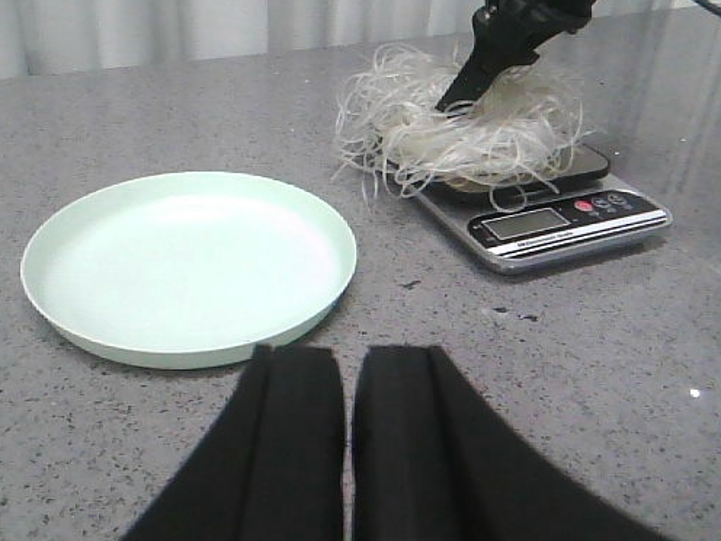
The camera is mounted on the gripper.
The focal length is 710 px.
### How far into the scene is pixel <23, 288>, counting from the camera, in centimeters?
About 39.8 cm.

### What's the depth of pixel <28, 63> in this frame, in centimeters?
I'd say 68.5 cm.

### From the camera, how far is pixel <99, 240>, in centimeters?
43.2 cm from the camera.

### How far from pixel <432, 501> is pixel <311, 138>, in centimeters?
Somewhere around 52.8 cm.

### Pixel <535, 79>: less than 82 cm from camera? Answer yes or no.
Yes.

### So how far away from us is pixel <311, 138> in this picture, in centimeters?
I'd say 59.2 cm.

